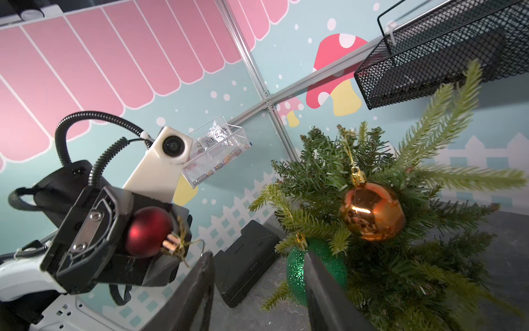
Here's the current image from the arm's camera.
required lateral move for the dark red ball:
left
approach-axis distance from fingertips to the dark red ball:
0.7 inches
